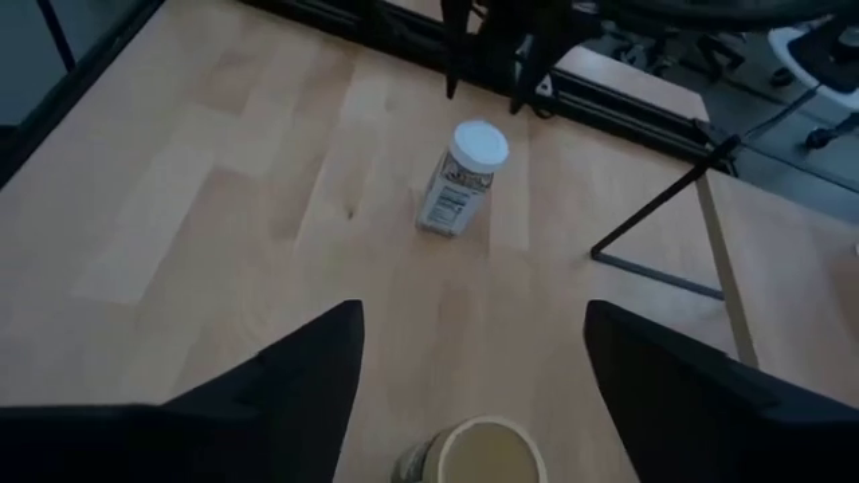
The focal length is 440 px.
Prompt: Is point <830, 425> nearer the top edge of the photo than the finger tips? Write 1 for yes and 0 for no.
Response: 0

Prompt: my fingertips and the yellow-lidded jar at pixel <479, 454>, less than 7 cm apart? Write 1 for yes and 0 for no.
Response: 0

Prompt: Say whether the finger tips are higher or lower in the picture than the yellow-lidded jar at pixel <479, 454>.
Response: higher

